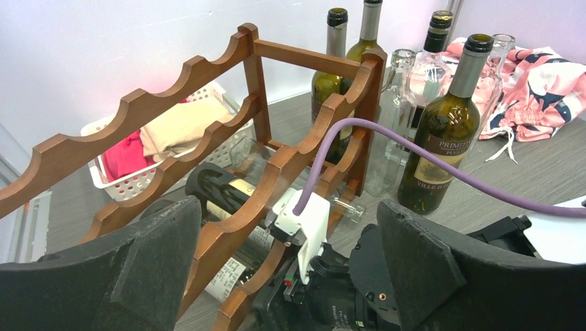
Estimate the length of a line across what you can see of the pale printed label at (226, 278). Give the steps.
Actual size ≈ 5.7 cm
Endpoints: (213, 296), (239, 262)
Apparent size = √((239 − 213)² + (296 − 262)²) = 43 px
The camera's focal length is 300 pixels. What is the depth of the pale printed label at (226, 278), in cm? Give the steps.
Depth = focal length × actual size ÷ apparent size = 300 × 5.7 ÷ 43 = 39.8 cm
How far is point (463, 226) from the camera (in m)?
0.49
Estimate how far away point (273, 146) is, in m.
0.60
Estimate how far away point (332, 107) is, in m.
0.30
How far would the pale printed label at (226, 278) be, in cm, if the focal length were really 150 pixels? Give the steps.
Depth = focal length × actual size ÷ apparent size = 150 × 5.7 ÷ 43 = 19.9 cm
